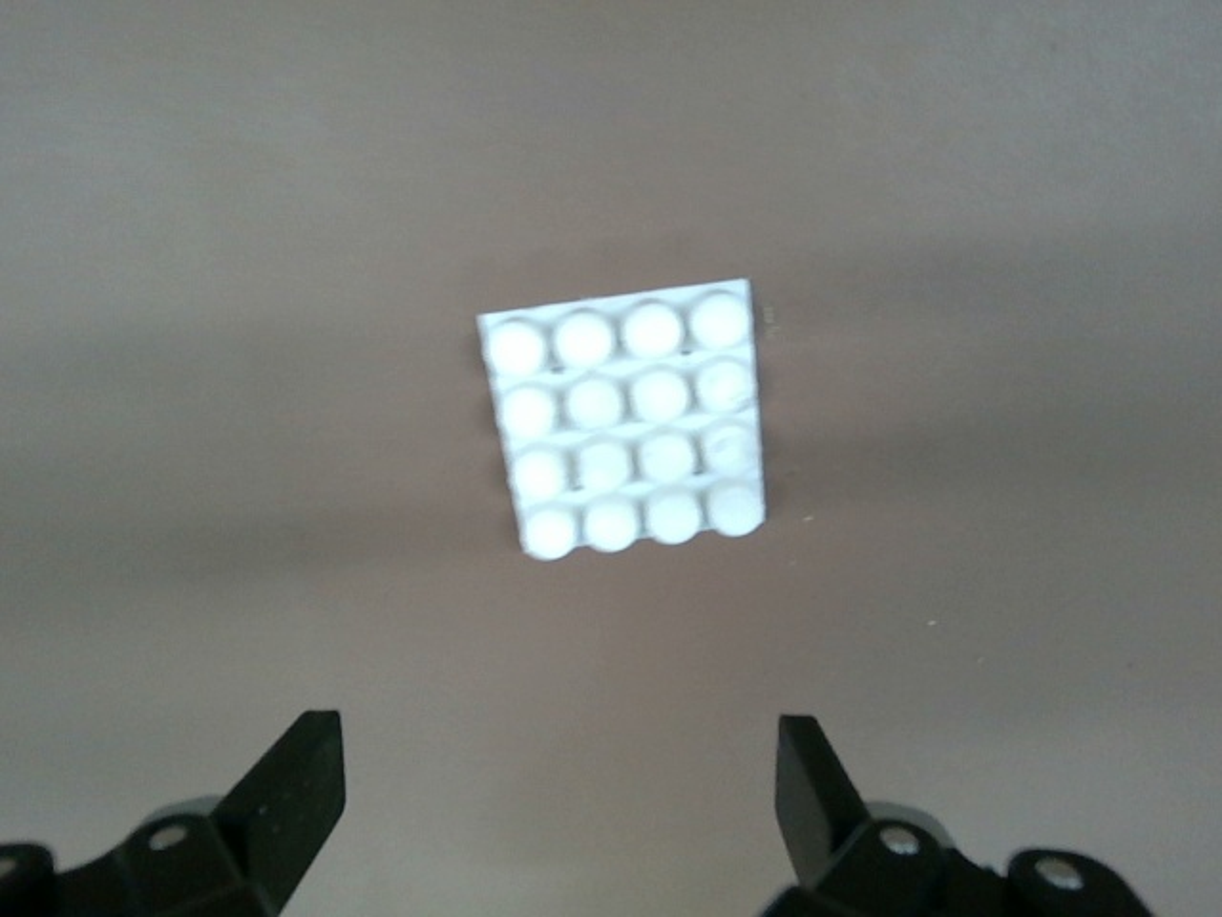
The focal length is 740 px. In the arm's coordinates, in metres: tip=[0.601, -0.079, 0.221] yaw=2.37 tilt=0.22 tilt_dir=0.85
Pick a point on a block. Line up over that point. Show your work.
Block: pixel (625, 396)
Going straight down, the gripper lands at: (584, 436)
Error right in the picture ≈ 0.021 m
Error up in the picture ≈ 0.020 m
Picture right, in the arm's axes = (cos(yaw), sin(yaw)) = (cos(2.37), sin(2.37)) = (-0.717, 0.697)
Picture up, in the arm's axes = (-sin(yaw), cos(yaw)) = (-0.697, -0.717)
Move = error right · picture right + error up · picture up = 0.021 · (-0.717, 0.697) + 0.020 · (-0.697, -0.717) = (-0.029, 0.000) m
Goal = tip + move = (0.601, -0.079) + (-0.029, 0.000) = (0.572, -0.079) m
Length of the move = √((-0.029)² + 0.000²) = 0.029 m
Already lined up (within 0.02 m)? 0.029 ≥ 0.02, so no
